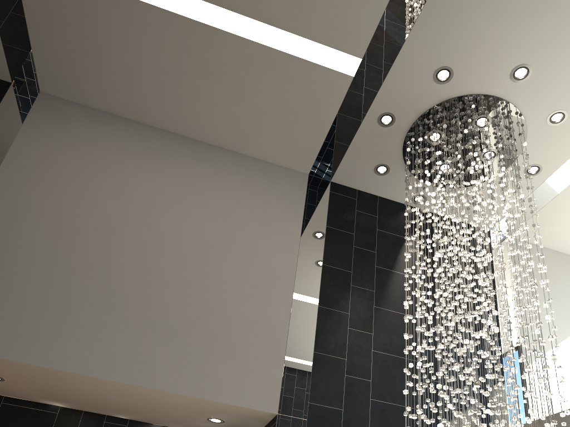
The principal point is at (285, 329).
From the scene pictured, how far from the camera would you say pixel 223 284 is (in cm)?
504

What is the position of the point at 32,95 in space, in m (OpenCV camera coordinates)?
(-2.82, -2.60, 5.36)

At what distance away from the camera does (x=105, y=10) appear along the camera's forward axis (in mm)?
4517

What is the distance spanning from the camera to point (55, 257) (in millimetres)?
4650

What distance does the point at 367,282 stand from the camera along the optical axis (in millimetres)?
5596

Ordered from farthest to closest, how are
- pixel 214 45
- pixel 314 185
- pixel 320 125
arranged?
pixel 314 185, pixel 320 125, pixel 214 45

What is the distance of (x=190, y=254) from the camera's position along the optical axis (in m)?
5.08

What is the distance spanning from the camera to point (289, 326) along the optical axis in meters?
5.06

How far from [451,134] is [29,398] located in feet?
17.4

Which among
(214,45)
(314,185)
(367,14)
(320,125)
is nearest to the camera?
(367,14)

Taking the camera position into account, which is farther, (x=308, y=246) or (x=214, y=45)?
(x=308, y=246)

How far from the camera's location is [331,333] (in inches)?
203

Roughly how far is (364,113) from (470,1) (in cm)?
138

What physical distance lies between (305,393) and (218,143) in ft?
10.5

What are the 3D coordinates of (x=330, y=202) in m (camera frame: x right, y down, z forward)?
(0.56, -1.57, 5.95)

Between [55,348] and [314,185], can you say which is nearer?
[55,348]

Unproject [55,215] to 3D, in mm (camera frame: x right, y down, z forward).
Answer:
(-2307, -1142, 4834)

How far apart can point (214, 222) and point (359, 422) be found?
2.68 m

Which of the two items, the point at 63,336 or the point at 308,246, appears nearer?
the point at 63,336

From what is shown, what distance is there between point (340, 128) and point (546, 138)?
7.27 ft

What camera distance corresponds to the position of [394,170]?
19.1ft

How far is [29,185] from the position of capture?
4.89m

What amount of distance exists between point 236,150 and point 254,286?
187 centimetres
